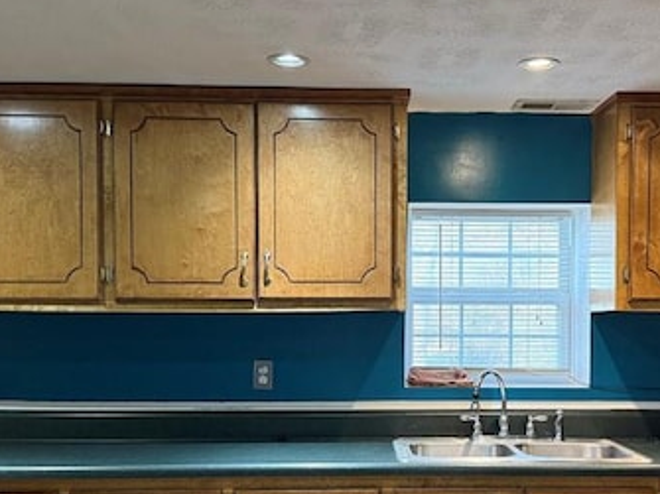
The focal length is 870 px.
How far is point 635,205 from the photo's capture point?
2.98 m

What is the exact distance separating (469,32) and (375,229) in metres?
0.79

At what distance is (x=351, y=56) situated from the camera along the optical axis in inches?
104

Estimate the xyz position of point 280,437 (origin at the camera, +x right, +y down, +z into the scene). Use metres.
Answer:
(-0.18, 0.71, 3.19)

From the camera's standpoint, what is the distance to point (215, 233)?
117 inches

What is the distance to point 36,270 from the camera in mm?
2982

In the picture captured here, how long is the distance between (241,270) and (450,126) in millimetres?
1006

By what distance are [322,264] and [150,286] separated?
58 centimetres

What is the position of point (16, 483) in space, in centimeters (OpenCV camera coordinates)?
(-93, 70, 260)

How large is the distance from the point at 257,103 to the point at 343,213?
47 cm

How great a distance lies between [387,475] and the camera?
2595 mm

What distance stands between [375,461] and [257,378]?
76cm

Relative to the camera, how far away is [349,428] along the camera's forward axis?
3.21 m

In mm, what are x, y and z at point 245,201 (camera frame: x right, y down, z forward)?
(-283, -149, 2990)

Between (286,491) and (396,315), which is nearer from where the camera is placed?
(286,491)

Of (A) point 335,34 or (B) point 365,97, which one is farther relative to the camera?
(B) point 365,97

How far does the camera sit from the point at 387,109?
301 centimetres

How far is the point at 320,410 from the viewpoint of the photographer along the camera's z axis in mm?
3232

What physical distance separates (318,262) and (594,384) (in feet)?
3.91

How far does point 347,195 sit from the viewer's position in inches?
117

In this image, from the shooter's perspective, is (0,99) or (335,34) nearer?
(335,34)
